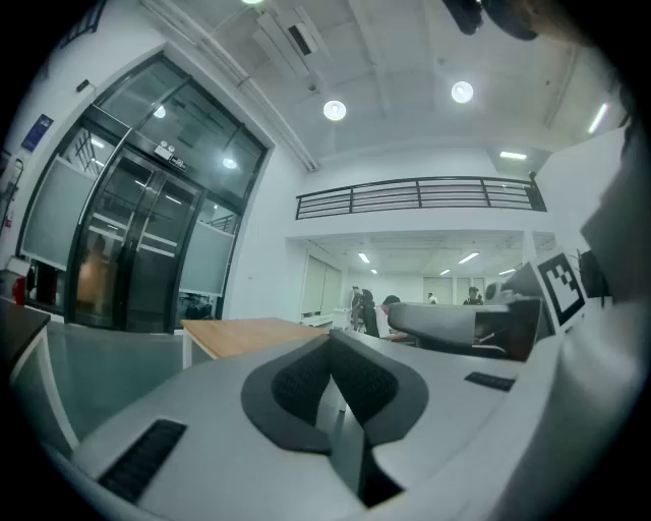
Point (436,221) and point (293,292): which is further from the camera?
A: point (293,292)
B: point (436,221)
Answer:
A
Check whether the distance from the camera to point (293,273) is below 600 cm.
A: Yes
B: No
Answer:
A
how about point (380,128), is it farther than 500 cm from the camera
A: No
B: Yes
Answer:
A
